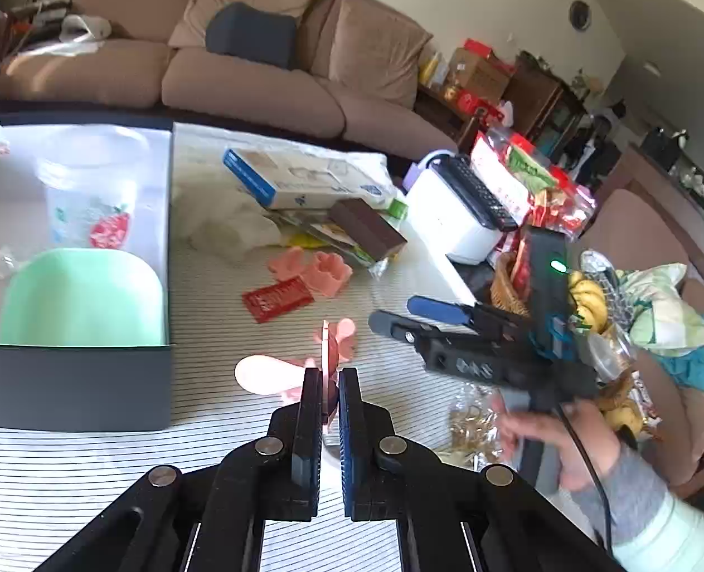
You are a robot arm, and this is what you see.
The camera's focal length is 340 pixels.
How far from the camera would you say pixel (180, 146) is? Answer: The camera is 46.7 cm from pixel (180, 146).
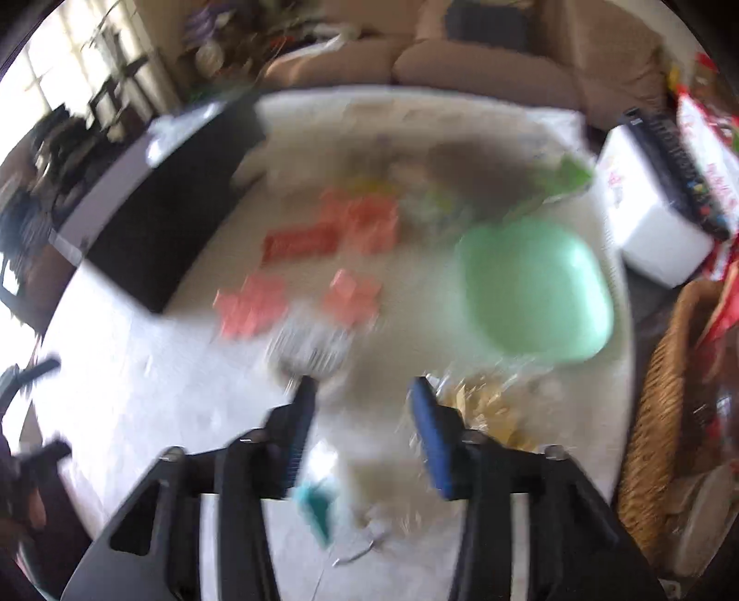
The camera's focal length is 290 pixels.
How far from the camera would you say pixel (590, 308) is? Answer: The camera is 19.0 cm from pixel (590, 308).
